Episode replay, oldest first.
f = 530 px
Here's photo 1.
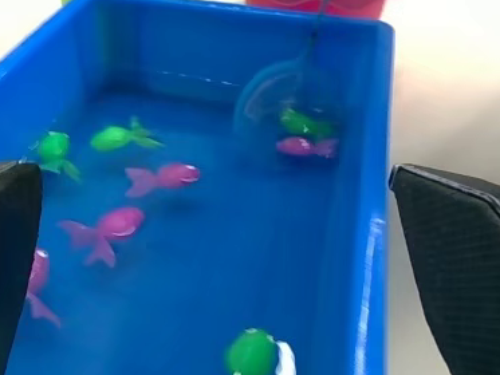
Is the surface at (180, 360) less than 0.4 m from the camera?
yep
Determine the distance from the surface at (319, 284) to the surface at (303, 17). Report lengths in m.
around 0.159 m
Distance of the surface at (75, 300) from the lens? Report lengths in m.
around 0.229 m
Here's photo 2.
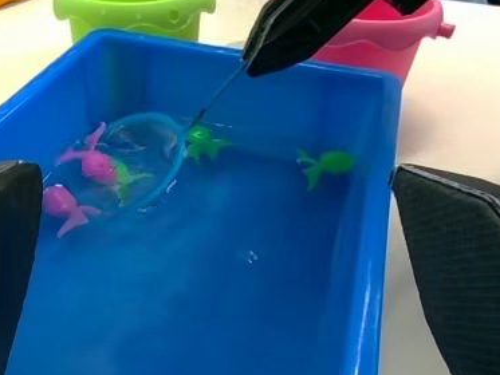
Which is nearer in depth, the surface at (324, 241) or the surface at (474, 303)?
the surface at (474, 303)
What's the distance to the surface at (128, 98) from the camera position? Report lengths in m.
around 0.350 m
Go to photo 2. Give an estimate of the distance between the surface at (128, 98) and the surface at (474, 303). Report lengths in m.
around 0.306 m
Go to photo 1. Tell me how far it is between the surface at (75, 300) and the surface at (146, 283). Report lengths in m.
around 0.033 m
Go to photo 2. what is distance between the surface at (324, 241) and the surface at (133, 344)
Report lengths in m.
around 0.116 m
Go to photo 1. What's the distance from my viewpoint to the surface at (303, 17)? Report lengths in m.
around 0.313 m
